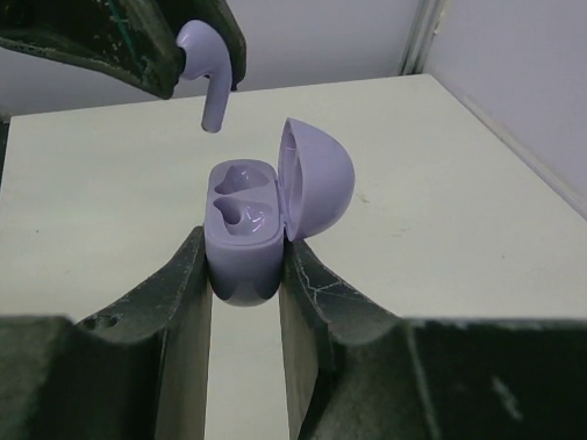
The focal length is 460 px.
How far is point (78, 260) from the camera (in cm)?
47.8
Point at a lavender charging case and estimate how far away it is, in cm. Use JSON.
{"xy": [259, 208], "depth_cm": 12.0}
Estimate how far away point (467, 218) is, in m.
0.557
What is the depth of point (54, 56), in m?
0.137
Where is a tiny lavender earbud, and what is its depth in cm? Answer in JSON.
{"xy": [208, 57], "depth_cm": 11.7}
